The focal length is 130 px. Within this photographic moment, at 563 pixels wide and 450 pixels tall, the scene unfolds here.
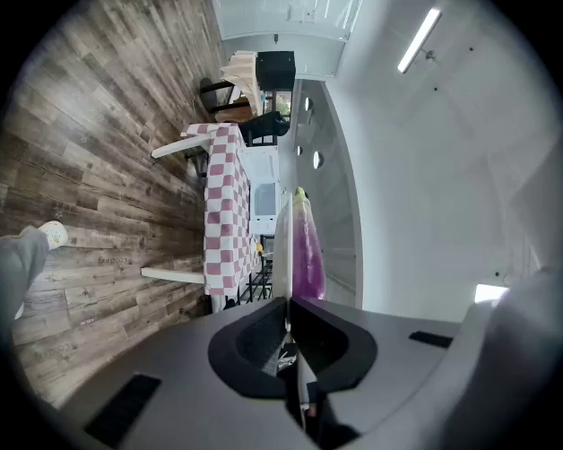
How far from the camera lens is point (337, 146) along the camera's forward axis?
409.6cm

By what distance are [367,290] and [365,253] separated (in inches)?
21.69

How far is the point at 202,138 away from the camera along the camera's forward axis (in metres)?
0.750

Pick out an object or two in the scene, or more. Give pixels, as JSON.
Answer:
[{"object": "plate", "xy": [283, 236]}, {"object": "eggplant", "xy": [307, 253]}]

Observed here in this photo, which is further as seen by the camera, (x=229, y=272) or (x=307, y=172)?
(x=307, y=172)

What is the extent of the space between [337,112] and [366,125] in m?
0.643

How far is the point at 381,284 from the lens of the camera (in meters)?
1.633

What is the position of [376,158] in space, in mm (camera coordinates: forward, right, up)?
(1985, 1702, 1209)

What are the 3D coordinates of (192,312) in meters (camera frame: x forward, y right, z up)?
(1.154, -0.973, -0.945)

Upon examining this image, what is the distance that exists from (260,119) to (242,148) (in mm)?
838

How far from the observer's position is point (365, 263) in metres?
1.675

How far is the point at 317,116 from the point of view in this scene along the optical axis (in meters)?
4.511

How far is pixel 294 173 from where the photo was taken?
6.171 m

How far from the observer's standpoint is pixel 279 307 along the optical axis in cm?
9.3

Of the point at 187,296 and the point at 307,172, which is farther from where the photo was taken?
the point at 307,172

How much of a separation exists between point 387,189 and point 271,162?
211.8cm

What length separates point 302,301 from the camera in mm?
95

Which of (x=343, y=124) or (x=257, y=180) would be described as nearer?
(x=257, y=180)
